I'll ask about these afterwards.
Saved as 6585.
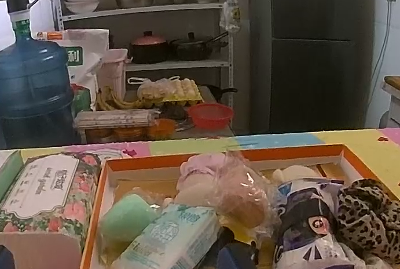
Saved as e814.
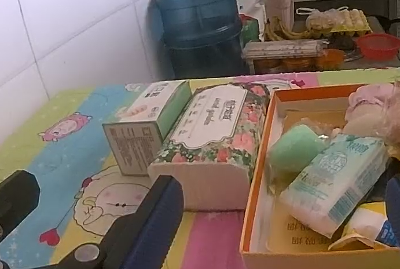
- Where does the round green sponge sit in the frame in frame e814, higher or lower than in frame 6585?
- higher
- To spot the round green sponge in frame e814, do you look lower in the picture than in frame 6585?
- no
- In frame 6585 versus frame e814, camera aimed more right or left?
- right
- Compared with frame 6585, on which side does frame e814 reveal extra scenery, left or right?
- left
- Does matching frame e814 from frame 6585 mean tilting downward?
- yes
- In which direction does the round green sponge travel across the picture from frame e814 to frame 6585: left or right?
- left
